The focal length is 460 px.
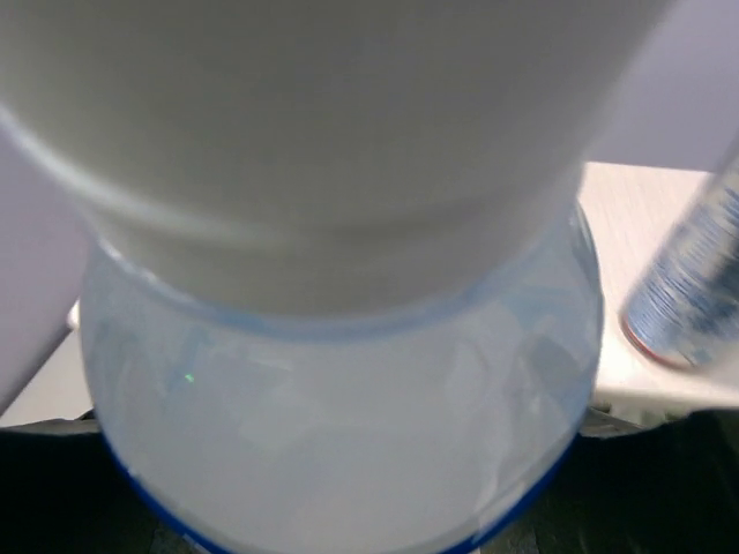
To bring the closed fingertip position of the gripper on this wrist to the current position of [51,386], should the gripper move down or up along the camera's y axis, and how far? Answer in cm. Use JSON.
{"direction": "down", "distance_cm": 12.7}

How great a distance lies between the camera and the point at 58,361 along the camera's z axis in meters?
0.610

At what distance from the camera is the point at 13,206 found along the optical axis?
549 mm

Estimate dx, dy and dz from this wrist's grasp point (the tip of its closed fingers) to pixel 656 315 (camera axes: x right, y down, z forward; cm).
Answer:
(14.6, 0.2, 7.8)

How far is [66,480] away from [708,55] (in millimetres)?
495

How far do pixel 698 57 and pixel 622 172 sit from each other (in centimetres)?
14.1

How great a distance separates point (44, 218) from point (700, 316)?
0.713 m

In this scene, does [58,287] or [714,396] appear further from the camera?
[58,287]

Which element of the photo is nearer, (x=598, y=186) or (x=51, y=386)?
(x=598, y=186)

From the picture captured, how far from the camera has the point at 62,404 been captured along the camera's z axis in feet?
1.866

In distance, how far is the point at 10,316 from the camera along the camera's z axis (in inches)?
22.55

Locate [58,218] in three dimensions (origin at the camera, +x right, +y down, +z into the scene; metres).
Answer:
(-0.441, -0.077, 0.618)

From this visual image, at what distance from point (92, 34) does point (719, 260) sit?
0.298 meters

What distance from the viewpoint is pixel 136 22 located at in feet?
0.686

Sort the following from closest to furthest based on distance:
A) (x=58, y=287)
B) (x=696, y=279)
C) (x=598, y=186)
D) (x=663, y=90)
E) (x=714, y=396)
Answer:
(x=696, y=279)
(x=714, y=396)
(x=598, y=186)
(x=663, y=90)
(x=58, y=287)

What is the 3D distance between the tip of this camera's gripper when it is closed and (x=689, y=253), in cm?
15.6

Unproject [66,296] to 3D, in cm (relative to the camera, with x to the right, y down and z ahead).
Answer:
(-45.6, 3.1, 65.6)

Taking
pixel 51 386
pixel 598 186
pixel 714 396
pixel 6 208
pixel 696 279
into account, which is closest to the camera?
pixel 696 279

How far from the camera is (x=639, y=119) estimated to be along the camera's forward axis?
1.395 ft

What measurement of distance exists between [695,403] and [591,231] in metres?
0.120

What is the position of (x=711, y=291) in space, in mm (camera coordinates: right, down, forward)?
(145, 7, 196)

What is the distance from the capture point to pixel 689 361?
0.228 m

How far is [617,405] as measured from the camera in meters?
0.226

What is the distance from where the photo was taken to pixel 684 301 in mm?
210

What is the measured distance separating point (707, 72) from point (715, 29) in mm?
35

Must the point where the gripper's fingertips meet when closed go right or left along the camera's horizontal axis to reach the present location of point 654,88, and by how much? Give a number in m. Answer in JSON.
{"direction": "right", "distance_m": 0.252}

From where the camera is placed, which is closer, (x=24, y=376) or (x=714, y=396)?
(x=714, y=396)
